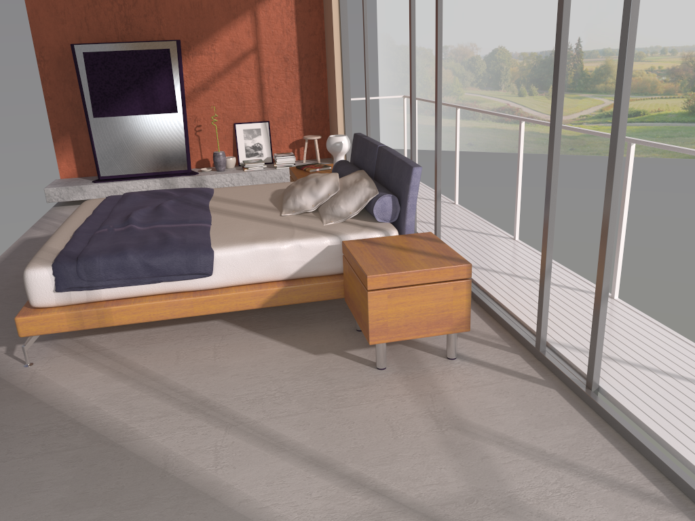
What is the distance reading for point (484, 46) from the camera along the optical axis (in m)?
22.6

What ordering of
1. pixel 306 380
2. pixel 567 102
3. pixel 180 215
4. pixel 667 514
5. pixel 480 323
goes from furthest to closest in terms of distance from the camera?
pixel 567 102
pixel 180 215
pixel 480 323
pixel 306 380
pixel 667 514

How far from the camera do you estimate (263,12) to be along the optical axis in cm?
751

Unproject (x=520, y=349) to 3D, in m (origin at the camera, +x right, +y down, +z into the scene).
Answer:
(0.97, 0.50, 3.40)

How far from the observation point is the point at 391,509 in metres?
2.26

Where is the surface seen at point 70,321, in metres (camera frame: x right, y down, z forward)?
(-1.58, 0.35, 3.43)

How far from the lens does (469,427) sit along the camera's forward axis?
2727mm

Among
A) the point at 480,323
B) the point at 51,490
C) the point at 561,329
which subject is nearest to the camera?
the point at 51,490

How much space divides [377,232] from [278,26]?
4.86 metres

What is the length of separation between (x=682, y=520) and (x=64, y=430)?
2.63m

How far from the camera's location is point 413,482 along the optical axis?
2393 mm

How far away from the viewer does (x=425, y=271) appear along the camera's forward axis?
3.08 metres

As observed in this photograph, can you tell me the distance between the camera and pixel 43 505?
7.75ft

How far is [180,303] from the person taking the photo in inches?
139

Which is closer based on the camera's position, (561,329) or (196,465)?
(196,465)

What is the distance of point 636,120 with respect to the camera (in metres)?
21.1

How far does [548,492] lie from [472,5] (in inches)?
903

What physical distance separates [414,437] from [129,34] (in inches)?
256

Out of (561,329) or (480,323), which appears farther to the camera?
(480,323)

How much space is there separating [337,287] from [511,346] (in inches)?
42.7

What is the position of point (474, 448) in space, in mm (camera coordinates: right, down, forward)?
(542, 807, 2579)

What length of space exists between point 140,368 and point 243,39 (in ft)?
17.7

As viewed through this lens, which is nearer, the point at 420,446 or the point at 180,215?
the point at 420,446
